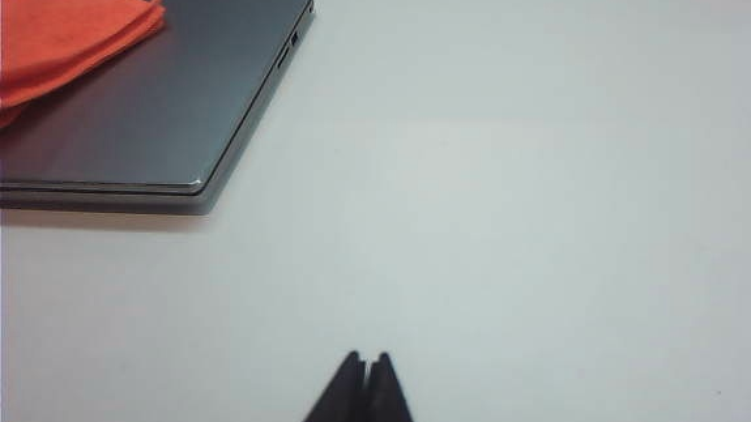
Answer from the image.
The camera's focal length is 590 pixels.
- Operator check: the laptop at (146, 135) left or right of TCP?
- left
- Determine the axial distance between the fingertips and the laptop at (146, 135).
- about 20.1 cm
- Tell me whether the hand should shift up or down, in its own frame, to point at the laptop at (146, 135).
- down
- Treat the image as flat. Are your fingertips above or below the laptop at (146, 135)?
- below
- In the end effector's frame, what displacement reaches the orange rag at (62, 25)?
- left: 22.0 cm, down: 4.6 cm, forward: 28.5 cm
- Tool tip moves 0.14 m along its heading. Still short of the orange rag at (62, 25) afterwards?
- yep
